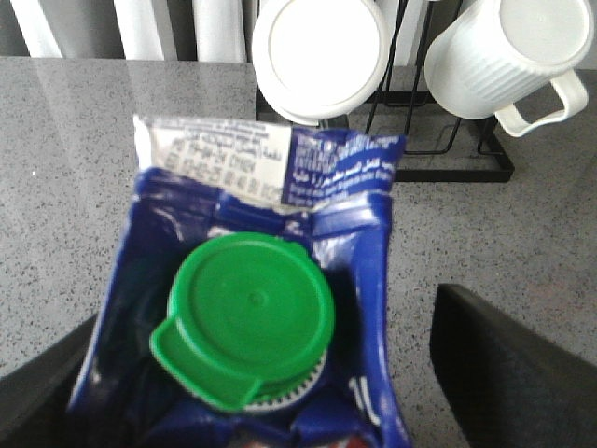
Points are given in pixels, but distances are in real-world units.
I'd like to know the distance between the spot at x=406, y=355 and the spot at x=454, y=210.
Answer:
about 14.4 cm
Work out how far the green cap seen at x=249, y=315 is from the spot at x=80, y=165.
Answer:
about 36.7 cm
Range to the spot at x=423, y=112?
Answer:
about 47.9 cm
